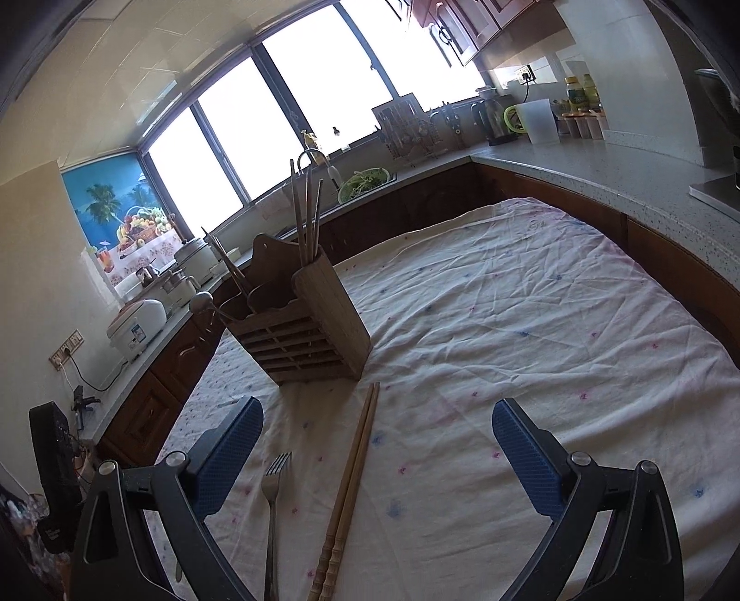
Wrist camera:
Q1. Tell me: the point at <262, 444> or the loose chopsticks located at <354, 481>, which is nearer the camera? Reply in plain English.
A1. It looks like the loose chopsticks located at <354, 481> is nearer.

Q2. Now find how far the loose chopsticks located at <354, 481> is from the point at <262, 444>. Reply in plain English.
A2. About 14.4 cm.

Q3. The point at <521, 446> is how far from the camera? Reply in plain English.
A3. Close to 8.4 cm.

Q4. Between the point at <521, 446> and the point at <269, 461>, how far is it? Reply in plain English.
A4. Around 27.3 cm, point to point.

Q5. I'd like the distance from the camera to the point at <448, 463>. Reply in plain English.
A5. About 19.2 cm.

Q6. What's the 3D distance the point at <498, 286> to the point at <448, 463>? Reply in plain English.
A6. 22.7 cm or so.

